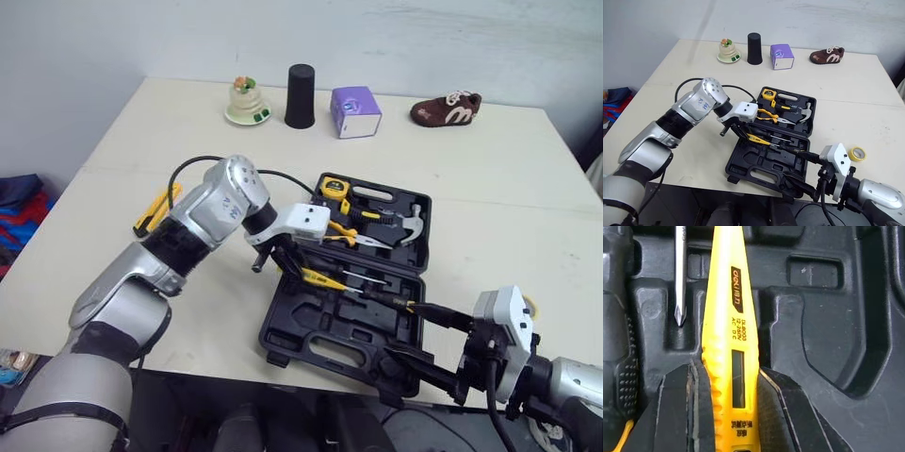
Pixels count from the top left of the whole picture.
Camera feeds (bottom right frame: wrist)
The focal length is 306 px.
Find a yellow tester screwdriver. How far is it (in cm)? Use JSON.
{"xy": [733, 344], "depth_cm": 9.4}
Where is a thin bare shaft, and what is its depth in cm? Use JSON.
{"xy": [680, 254], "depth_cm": 10.8}
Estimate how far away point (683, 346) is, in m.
0.104
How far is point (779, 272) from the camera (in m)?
0.120
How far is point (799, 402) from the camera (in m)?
0.073
